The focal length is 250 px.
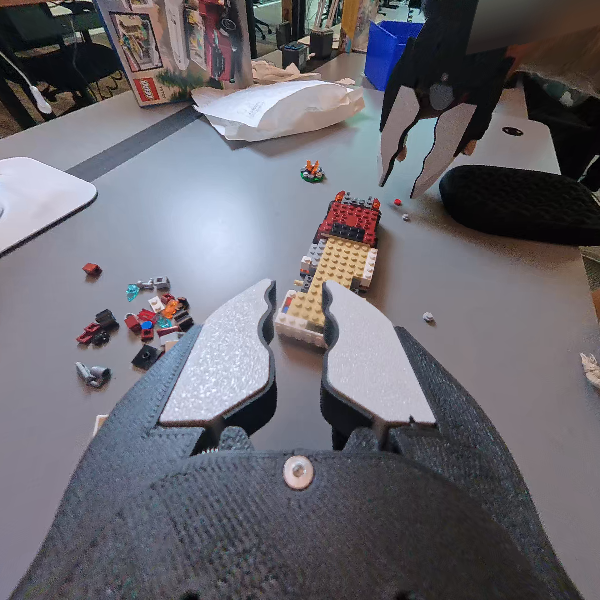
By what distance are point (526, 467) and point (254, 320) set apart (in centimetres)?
20.0

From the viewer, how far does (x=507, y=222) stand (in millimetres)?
276

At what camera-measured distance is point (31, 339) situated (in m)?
0.20

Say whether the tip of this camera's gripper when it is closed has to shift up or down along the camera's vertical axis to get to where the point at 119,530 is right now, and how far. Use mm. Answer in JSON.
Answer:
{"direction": "down", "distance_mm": 47}

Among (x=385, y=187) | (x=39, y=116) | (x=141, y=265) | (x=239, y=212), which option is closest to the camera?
(x=141, y=265)

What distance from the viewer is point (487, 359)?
0.20 meters

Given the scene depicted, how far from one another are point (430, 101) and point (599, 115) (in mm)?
910

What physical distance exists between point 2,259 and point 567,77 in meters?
0.57

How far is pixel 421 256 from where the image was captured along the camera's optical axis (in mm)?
264

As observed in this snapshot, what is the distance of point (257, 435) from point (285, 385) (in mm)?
37

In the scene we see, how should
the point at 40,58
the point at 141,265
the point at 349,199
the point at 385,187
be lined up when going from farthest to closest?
the point at 40,58 > the point at 385,187 > the point at 349,199 > the point at 141,265

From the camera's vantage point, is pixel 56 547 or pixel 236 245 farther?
pixel 236 245

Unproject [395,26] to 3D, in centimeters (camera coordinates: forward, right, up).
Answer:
(65.0, 24.7, 70.7)

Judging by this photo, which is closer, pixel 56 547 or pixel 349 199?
pixel 56 547

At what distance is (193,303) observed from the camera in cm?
22.1

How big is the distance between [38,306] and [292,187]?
28.5cm

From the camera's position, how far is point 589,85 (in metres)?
0.25

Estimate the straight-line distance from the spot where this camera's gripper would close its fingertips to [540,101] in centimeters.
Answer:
113.0

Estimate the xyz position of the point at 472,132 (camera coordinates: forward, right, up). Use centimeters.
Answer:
(23.4, 16.1, 15.5)

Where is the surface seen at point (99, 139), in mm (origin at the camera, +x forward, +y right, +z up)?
(378, -301, 242)

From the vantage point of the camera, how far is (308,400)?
17.8 cm

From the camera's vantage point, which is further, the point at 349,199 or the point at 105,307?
the point at 349,199

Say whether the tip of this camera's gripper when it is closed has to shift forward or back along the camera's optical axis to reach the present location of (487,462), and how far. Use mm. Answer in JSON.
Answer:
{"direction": "back", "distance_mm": 89}

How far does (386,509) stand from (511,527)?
0.93 inches

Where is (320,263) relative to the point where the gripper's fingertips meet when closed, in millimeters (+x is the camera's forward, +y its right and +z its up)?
(84, 19, 24)

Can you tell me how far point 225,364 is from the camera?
0.257 feet

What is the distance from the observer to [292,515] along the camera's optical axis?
4.4 cm
